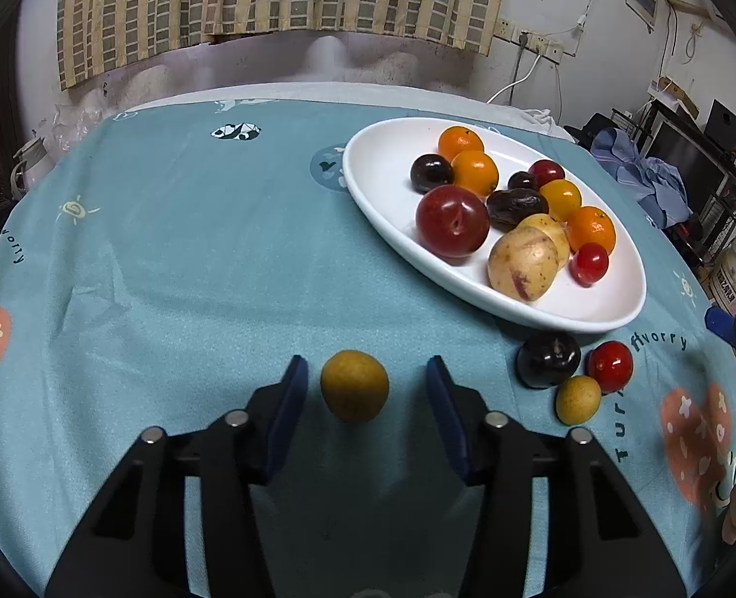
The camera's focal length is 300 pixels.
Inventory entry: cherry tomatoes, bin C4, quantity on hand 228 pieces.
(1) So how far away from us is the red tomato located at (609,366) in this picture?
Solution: 122 millimetres.
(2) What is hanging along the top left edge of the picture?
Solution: A checked curtain or cloth
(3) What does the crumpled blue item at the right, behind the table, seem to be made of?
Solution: Fabric
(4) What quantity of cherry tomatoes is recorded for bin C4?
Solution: The recorded quantity is 228 pieces.
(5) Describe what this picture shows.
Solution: A black two-fingered gripper is positioned around a small round yellowish-brown item on a teal printed tablecloth, with a white dish of assorted fruit and potatoes and a few loose pieces nearby.
